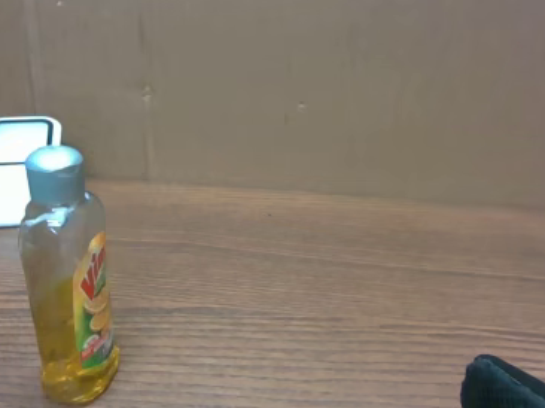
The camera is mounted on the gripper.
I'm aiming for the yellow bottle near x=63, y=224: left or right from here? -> left
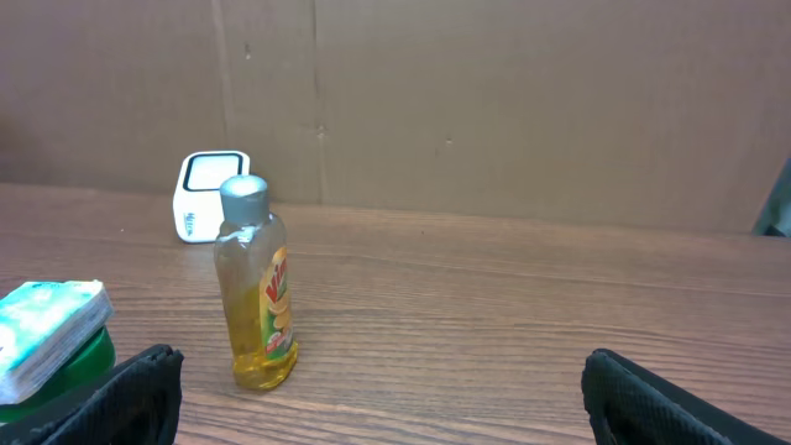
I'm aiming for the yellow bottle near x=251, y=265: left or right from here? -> left
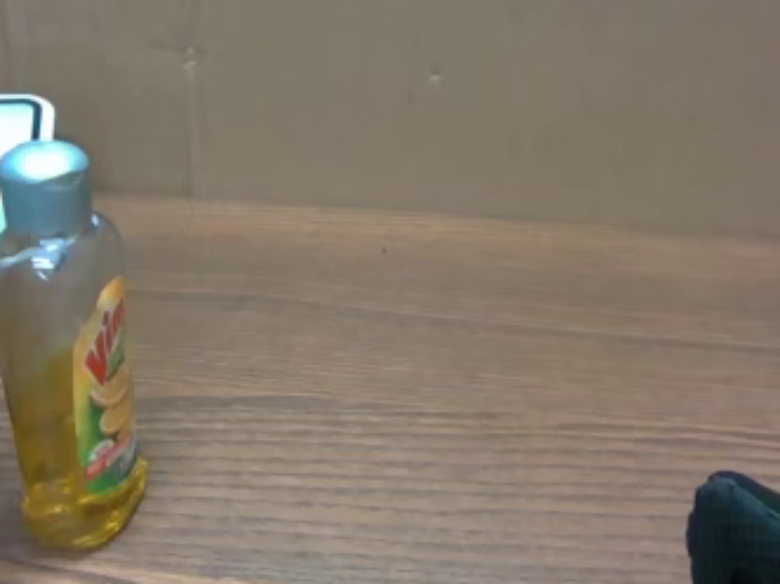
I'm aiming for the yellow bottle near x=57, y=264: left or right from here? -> left
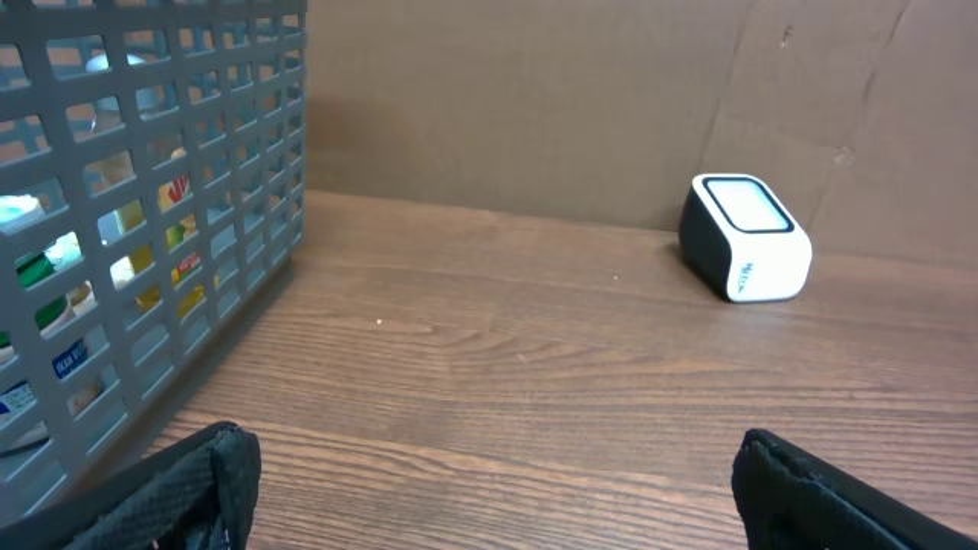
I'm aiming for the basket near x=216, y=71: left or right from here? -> left
